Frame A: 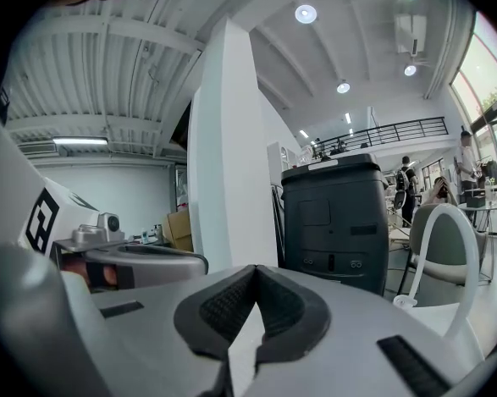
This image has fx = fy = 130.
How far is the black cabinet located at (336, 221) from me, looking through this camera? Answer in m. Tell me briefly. Roughly 0.49 metres.
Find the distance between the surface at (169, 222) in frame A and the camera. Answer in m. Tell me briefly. Roughly 1.20 metres.
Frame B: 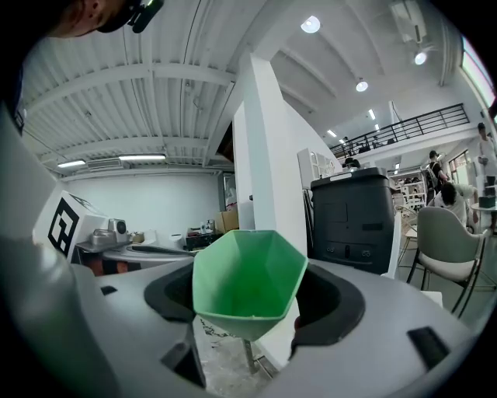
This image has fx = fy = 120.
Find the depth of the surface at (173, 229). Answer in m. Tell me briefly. Approximately 3.29 metres.
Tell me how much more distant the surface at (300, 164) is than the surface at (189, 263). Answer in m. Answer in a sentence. The surface at (300, 164) is farther by 2.06 metres.
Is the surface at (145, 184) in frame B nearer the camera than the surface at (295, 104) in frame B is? yep
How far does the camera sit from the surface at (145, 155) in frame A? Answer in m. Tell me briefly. 2.87 metres or so.
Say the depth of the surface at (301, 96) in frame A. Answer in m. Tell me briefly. Estimated at 4.70 metres.
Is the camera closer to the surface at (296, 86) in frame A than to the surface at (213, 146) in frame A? nope
